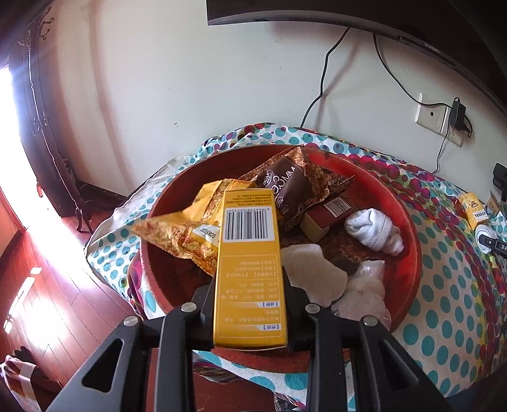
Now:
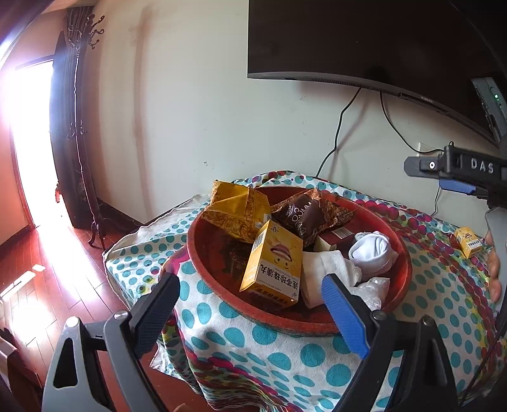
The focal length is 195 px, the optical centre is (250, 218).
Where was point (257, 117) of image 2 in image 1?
[226, 67]
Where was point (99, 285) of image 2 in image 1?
hidden
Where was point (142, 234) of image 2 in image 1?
[117, 217]
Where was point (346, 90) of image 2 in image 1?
[331, 30]
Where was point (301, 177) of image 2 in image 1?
[283, 130]
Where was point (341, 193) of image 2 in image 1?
[332, 147]
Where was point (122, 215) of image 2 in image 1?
[105, 193]
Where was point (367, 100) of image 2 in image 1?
[358, 41]
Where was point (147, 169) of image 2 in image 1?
[119, 141]
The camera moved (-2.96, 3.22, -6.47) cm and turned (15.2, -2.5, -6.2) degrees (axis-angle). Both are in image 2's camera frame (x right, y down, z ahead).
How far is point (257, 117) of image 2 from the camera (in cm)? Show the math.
Match in image 1: (226, 67)
Lens distortion: too large to triangulate
Depth by eye ≈ 57.7 cm
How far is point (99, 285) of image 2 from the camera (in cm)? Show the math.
Match in image 1: hidden, so can't triangulate
Depth by eye ≈ 82.8 cm
